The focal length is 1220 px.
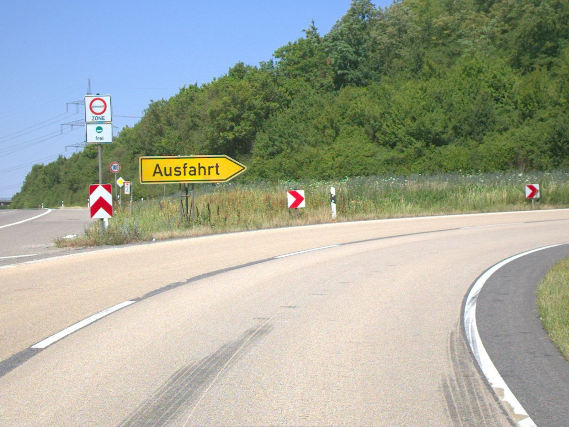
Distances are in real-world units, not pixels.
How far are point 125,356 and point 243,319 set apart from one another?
2667 mm

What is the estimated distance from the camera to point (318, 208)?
116 feet

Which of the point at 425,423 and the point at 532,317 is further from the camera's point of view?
the point at 532,317

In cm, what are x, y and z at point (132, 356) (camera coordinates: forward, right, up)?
(1014, -127, -118)

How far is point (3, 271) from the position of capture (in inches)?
723

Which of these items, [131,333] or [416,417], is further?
[131,333]

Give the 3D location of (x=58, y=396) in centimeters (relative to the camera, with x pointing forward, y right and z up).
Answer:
(833, -155, -124)

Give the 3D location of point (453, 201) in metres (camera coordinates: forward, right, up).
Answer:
(44.27, 6.12, 0.41)

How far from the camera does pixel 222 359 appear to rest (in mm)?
9989

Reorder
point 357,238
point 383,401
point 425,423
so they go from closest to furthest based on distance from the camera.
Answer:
point 425,423, point 383,401, point 357,238

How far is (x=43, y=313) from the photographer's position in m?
13.2

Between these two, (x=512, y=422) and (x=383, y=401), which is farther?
(x=383, y=401)

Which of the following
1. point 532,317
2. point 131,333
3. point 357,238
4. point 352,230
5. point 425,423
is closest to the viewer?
point 425,423

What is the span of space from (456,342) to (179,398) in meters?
3.81

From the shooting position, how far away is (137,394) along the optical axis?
8.52 metres

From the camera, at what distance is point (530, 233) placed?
2944cm

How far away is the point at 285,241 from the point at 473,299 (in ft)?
34.9

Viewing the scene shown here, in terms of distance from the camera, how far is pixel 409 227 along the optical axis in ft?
102

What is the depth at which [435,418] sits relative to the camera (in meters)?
7.86

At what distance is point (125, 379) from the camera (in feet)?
29.7

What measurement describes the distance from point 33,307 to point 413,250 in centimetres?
1103

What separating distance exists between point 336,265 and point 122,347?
369 inches

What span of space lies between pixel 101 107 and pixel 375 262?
9211mm
